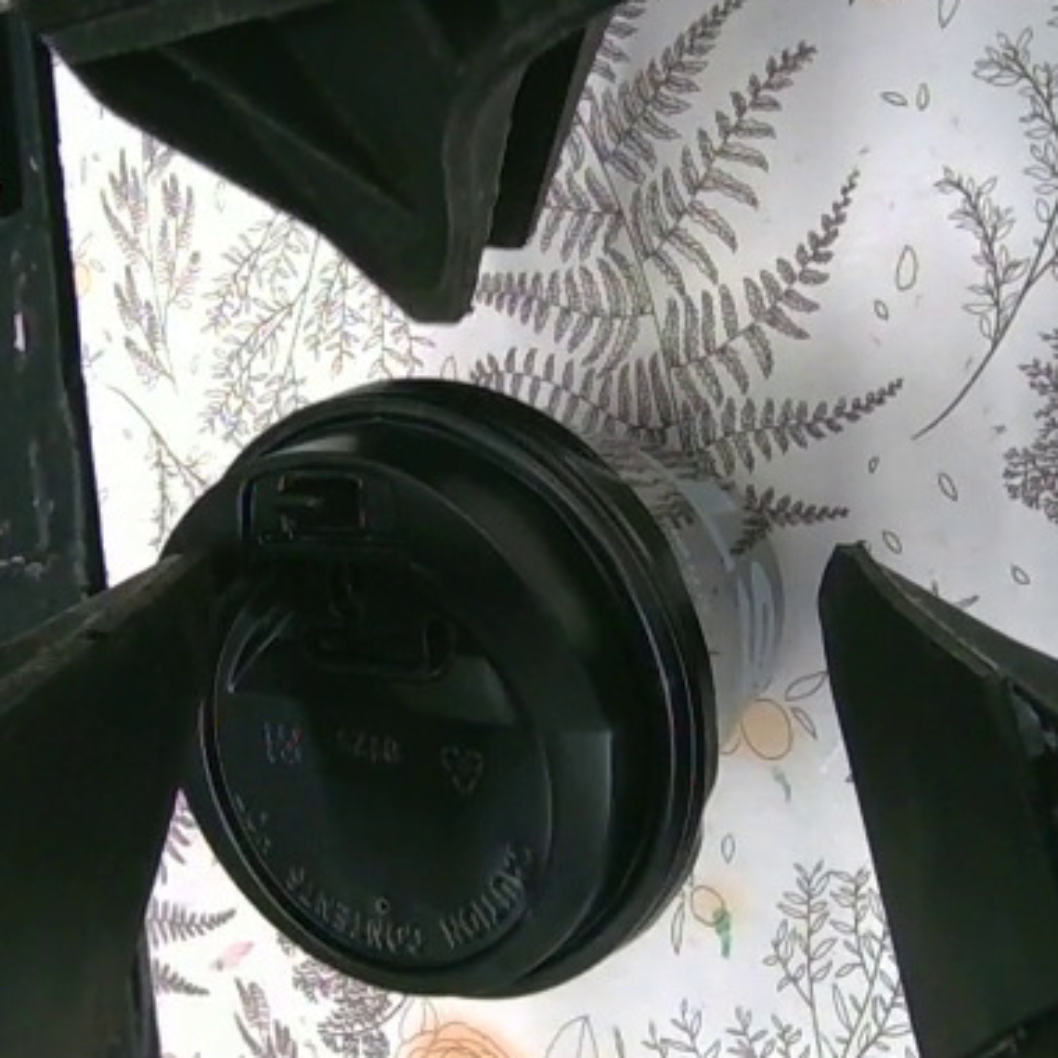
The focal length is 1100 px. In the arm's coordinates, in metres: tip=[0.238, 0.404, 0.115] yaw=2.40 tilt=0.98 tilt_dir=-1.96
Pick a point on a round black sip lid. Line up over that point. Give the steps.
Round black sip lid: pixel (455, 764)
Where the gripper would land: (517, 581)
Offset right in the image ≈ -0.003 m
Offset up in the image ≈ -0.023 m
Image right, in the arm's axes = (cos(yaw), sin(yaw)) = (cos(2.40), sin(2.40)) = (-0.737, 0.675)
Image up, in the arm's axes = (-sin(yaw), cos(yaw)) = (-0.675, -0.737)
Move = offset right * image right + offset up * image up = -0.003 * (-0.737, 0.675) + (-0.023) * (-0.675, -0.737) = (0.018, 0.015) m
New position = tip + move = (0.238, 0.404) + (0.018, 0.015) = (0.256, 0.419) m
Distance to move = sqrt(0.018^2 + 0.015^2) = 0.023 m
Lined up to begin with (within 0.02 m)? 0.023 >= 0.02, so no
